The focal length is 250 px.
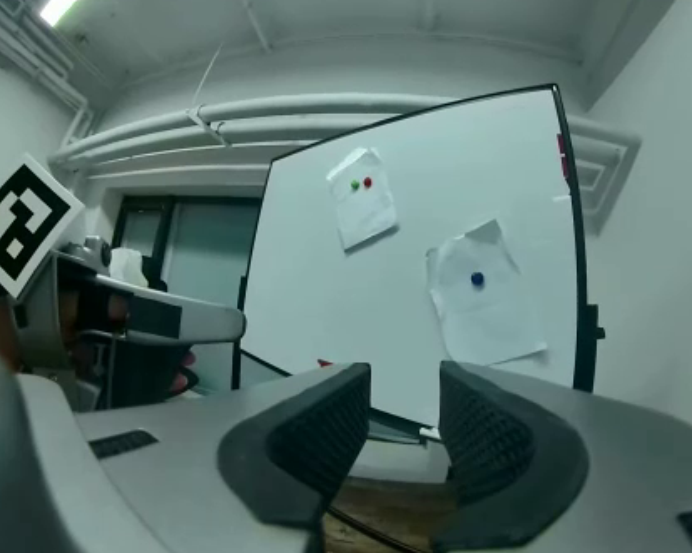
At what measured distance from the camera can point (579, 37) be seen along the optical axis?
3.310 feet

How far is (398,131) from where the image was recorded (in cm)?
71.2

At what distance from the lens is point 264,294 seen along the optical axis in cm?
102.7

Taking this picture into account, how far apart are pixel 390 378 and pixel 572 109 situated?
7.798ft

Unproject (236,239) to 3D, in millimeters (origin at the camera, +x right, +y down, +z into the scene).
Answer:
(-941, -292, 2146)

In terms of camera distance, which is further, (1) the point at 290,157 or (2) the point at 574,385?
(1) the point at 290,157

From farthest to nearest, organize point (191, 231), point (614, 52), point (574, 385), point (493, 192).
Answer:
point (191, 231), point (614, 52), point (493, 192), point (574, 385)

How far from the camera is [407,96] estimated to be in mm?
1027

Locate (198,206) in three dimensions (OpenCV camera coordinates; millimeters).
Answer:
(-1460, -629, 2330)

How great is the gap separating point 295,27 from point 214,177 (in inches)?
63.47

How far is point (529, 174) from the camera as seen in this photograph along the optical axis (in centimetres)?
45.1

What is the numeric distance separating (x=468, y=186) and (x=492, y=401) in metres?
0.608

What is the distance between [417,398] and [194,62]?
3772 millimetres

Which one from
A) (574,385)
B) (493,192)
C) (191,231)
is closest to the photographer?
(574,385)

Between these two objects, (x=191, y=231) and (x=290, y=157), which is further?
(x=191, y=231)

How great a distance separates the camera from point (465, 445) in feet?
0.260

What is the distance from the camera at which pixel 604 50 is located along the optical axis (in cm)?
81.7

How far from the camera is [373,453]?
58.35 inches

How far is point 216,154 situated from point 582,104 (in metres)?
3.131

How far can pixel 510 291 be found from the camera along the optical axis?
46.4cm

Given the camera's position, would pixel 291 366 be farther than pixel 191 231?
No

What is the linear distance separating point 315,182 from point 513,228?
2.365 feet

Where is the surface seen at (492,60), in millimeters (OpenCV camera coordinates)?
(1155, -1815, 1416)
